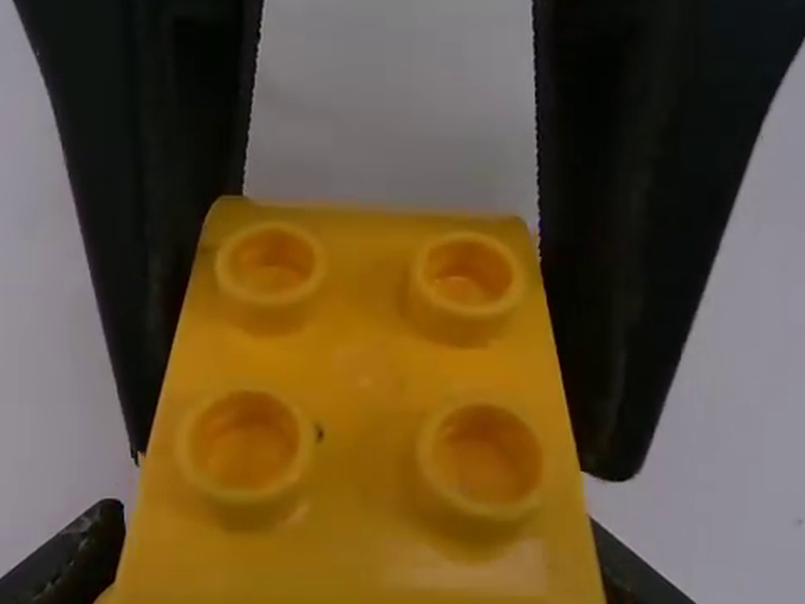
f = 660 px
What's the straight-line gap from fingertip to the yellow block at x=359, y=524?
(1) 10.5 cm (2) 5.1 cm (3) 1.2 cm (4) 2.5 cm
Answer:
2
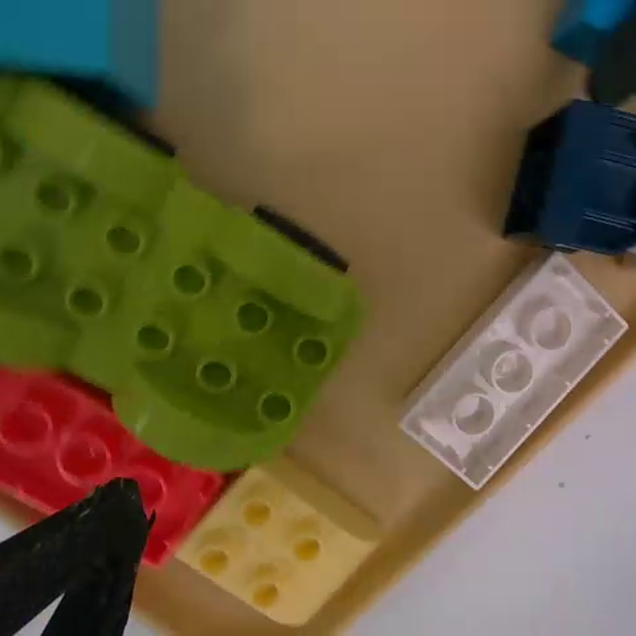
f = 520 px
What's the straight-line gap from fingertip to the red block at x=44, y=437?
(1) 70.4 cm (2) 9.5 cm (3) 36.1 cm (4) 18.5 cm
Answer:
2
